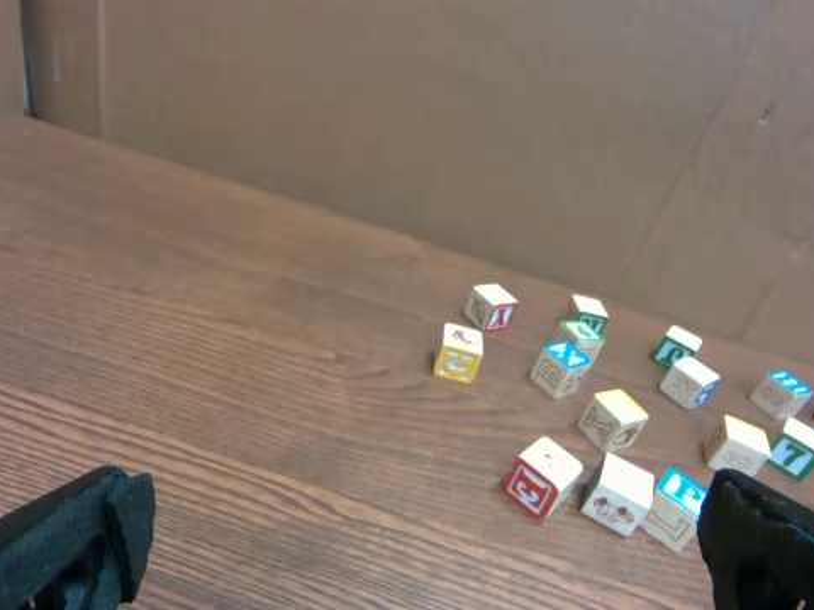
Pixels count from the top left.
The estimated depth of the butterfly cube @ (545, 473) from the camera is 31 centimetres.
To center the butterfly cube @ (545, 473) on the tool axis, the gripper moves 8 centimetres to the right and 15 centimetres down.
